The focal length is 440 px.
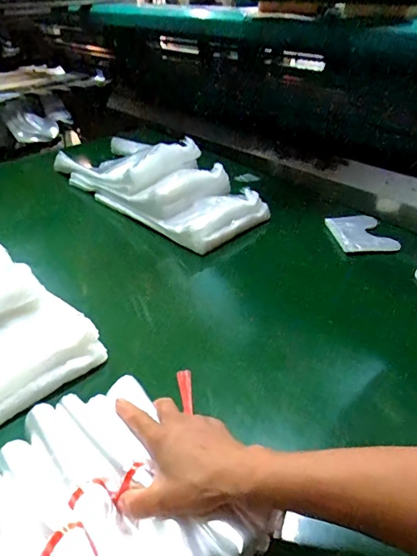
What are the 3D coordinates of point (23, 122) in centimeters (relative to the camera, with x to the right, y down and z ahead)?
(-51.9, -43.6, 124.9)

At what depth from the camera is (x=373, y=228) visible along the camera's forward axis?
823 mm

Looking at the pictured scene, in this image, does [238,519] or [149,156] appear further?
[149,156]

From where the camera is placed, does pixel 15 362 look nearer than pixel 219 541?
No

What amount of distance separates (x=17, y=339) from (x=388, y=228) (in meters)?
0.665

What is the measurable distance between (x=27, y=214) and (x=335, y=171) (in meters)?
0.695

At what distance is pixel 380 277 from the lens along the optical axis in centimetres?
73.4

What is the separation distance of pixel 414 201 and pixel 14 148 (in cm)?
107.0

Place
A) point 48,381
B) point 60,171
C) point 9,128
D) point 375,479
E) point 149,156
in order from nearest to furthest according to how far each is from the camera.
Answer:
point 375,479
point 48,381
point 149,156
point 60,171
point 9,128

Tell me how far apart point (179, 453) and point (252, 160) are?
79.5 cm

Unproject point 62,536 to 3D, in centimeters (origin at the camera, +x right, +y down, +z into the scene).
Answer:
(-11.4, 20.2, 34.8)

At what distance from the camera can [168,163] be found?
2.887 ft

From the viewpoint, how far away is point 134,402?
0.447 meters

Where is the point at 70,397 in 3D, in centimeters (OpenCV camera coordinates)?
(-13.8, 12.0, 44.5)

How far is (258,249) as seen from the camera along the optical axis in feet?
2.710

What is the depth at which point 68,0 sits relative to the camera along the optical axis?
1241 mm

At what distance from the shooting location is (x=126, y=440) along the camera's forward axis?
41.4 cm

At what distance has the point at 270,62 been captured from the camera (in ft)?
3.302

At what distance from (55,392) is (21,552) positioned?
21.7 cm

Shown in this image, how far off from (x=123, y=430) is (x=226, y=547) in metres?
0.138

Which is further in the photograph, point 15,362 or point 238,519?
point 15,362

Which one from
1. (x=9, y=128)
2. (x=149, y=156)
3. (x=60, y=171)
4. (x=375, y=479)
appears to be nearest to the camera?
(x=375, y=479)

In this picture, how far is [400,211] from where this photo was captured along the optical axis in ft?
2.664
